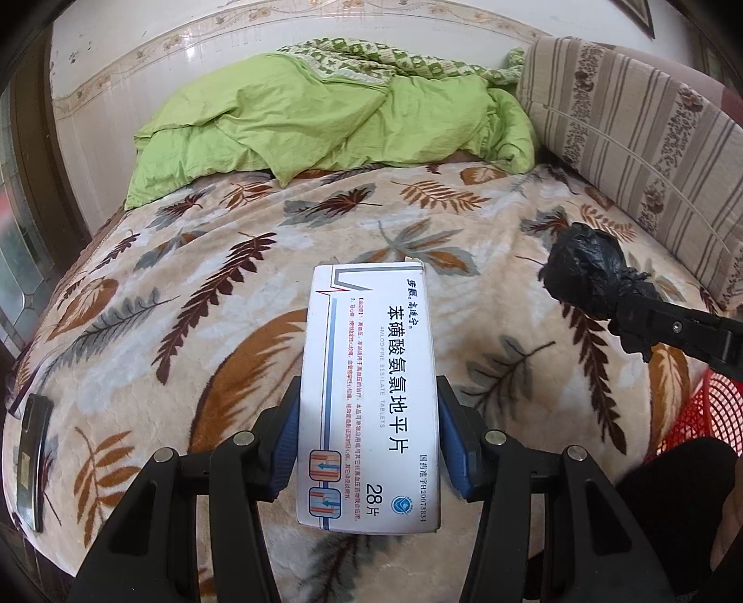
1. What width must the gripper clear to close on the white medicine box in centimetres? Reply in plain English.
Best guess: 4.9 cm.
2. Determine the distance from the white medicine box near column 369, row 371 to the leaf-patterned blanket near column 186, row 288. Use centimetres. Reply in plain English.
Straight line: 27.4 cm.
3. If I drew a straight line from the green quilt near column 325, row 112 to the bag near column 585, row 269, how long would it be in centimetres? Reply in plain English.
They're about 58.6 cm apart.
4. Which is further into the scene, the white medicine box or the leaf-patterned blanket? Reply in plain English.
My answer is the leaf-patterned blanket.
